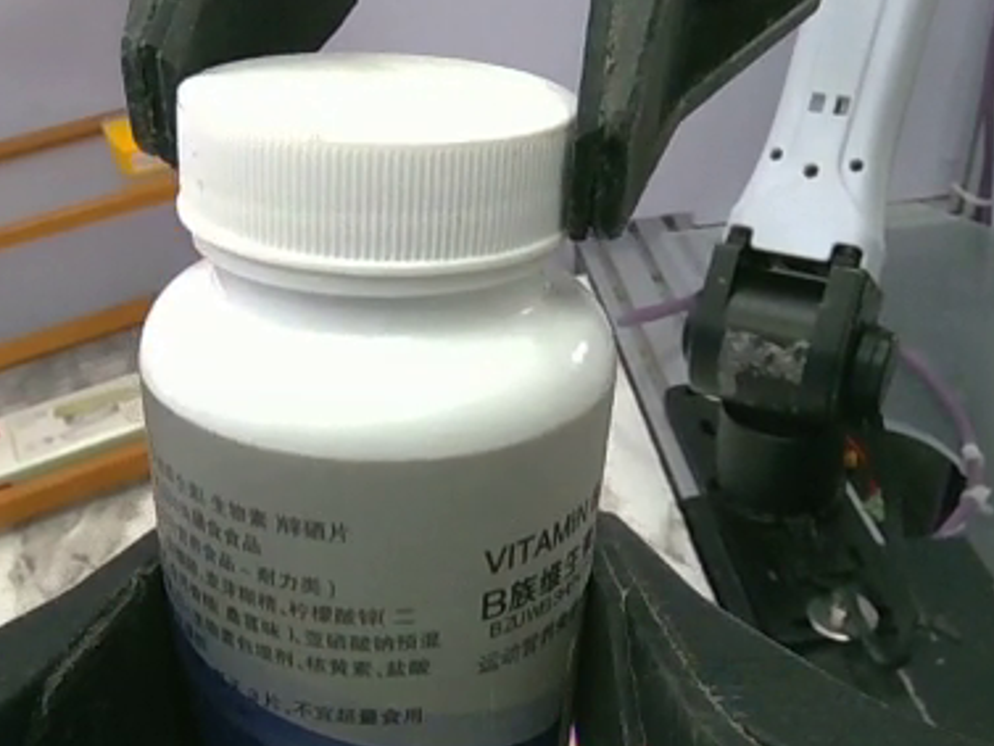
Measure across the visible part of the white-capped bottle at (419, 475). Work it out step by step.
Physical size ≈ 4.4 cm
Opposite edges: (156, 475), (599, 475)
Size in the image = 599 − 156 = 443 px
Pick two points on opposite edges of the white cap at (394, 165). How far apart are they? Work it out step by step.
Physical size ≈ 3.4 cm
Opposite edges: (181, 156), (563, 173)
Size in the image = √((563 − 181)² + (173 − 156)²) = 382 px
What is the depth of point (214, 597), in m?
0.104
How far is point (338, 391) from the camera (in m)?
0.091
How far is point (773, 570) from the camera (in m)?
0.495
